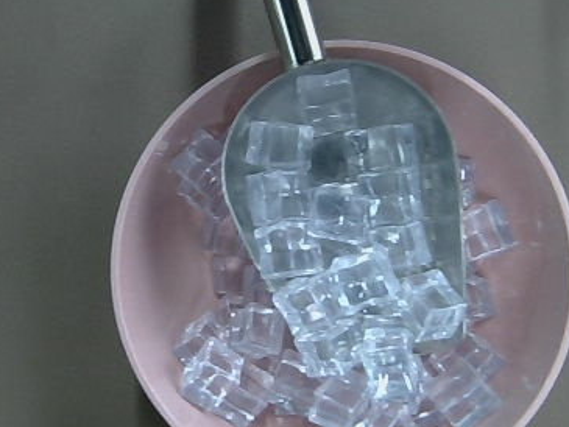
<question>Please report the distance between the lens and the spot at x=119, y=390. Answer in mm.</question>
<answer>394</answer>
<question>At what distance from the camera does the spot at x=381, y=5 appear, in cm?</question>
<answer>42.0</answer>
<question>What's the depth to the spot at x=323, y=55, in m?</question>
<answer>0.297</answer>
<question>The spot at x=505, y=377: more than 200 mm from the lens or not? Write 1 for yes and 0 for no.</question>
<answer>1</answer>
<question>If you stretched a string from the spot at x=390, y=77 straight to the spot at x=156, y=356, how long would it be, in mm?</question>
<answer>161</answer>
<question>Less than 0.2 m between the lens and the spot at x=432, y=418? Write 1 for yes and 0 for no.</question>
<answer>0</answer>
